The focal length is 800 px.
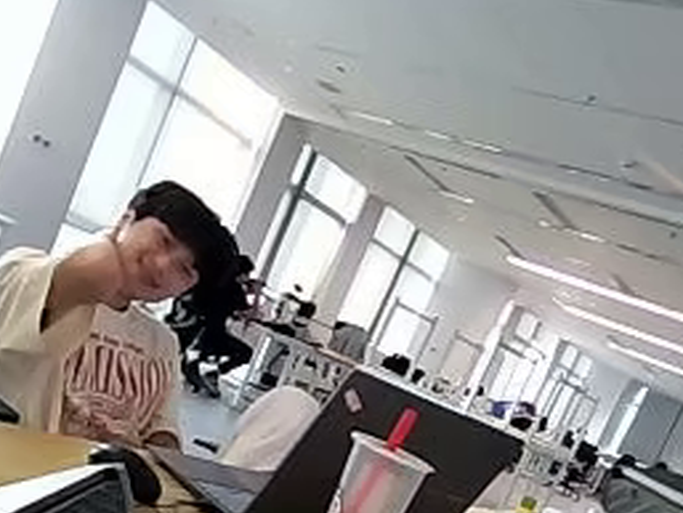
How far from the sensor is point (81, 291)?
1360 mm

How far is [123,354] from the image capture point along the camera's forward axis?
4.916ft

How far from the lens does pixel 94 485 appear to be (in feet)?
0.305

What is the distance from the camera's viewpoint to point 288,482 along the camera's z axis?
85.3 centimetres

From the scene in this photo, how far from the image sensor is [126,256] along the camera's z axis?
1.385 meters
